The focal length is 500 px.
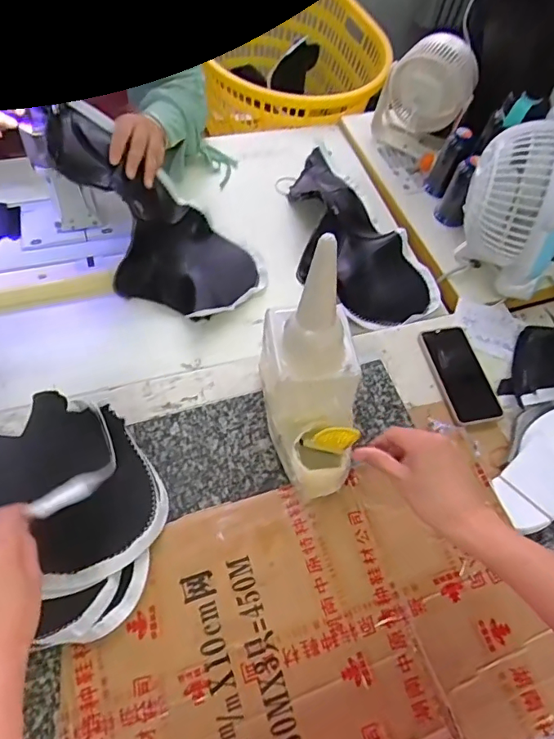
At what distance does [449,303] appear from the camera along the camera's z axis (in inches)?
33.22

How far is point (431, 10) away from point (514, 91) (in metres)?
1.578

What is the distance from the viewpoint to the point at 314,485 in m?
0.590

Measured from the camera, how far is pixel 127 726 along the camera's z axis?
48.1cm

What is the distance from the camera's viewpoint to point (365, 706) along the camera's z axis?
0.513 metres

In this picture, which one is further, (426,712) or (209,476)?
(209,476)

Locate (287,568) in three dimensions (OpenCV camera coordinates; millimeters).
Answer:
(11, 224, 567)

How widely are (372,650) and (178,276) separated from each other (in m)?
0.577

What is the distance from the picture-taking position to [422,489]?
0.485m

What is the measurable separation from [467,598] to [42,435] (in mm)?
513

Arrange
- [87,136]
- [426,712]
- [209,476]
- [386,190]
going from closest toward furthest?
[426,712] < [209,476] < [87,136] < [386,190]

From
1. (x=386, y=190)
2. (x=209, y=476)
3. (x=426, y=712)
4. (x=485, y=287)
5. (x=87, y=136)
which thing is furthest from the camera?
(x=386, y=190)

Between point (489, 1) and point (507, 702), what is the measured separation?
101.9 cm

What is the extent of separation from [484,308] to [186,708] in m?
0.675

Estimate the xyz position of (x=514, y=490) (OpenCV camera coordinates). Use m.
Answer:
(0.302, 0.153, 0.641)

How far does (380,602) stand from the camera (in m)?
0.560

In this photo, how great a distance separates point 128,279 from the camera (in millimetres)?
768

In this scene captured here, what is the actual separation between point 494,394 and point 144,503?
1.656 feet

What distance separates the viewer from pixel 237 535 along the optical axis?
1.898 ft

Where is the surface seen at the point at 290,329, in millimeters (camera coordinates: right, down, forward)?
(15, -46, 578)

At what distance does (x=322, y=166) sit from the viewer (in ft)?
3.241

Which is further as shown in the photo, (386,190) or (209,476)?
(386,190)
